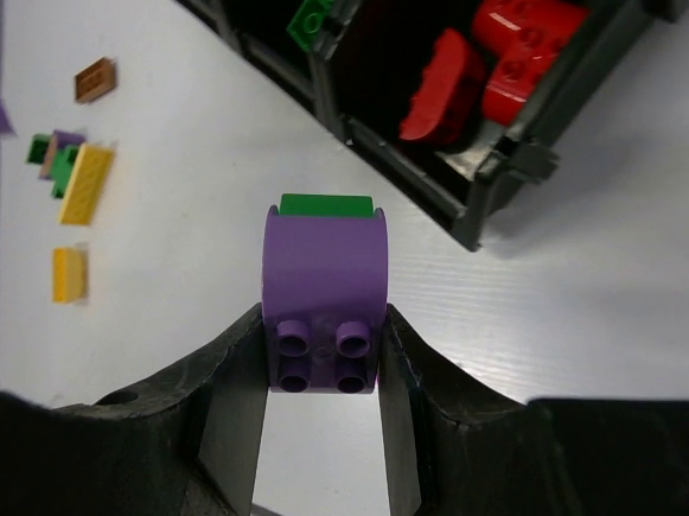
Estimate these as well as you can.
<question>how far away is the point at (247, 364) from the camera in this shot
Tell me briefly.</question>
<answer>Roughly 10.7 cm from the viewpoint.</answer>
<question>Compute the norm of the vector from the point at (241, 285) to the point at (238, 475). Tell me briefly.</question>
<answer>Somewhere around 29.7 cm.</answer>
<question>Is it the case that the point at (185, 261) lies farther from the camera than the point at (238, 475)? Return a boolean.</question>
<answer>true</answer>
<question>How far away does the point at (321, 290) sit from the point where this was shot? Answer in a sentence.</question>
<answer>It's roughly 11.9 cm from the lens.</answer>
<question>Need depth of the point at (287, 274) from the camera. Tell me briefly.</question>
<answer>Looks like 11.8 cm.</answer>
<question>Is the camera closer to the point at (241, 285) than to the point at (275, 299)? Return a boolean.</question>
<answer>false</answer>
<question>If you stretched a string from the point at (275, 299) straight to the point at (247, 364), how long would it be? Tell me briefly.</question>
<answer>Straight line: 2.0 cm.</answer>
